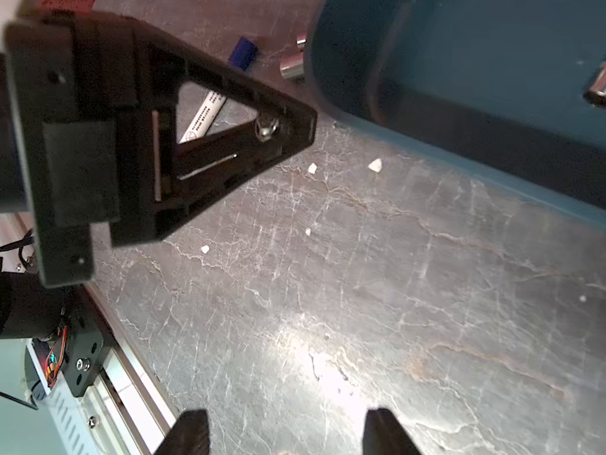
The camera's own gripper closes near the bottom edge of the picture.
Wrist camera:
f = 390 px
Question: how much do i slide the jaws over and up or down so they're lined up on the shallow dark teal tub seen at 461,71
Use millimetres. No need to be exact. Use a full sentence.
Answer: For a straight-on approach to the shallow dark teal tub seen at 461,71, shift the end effector 108 mm to the right and 55 mm up.

Question: How far does the hand need to go straight ahead to be even with the shallow dark teal tub seen at 461,71, in millimetres? No need to be exact. Use a full sentence.
Answer: The approach depth from the fingertips to the shallow dark teal tub seen at 461,71 is about 184 mm.

